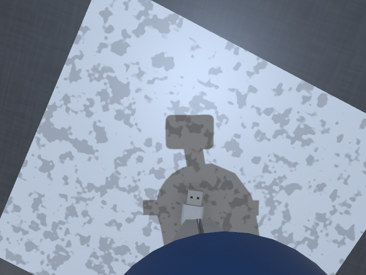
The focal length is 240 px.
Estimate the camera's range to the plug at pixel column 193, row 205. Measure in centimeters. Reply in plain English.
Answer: The depth of the plug at pixel column 193, row 205 is 19 cm.
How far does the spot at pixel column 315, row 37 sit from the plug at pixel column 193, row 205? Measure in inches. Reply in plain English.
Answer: Measured in 3D, the distance from the plug at pixel column 193, row 205 to the spot at pixel column 315, row 37 is 6 in.
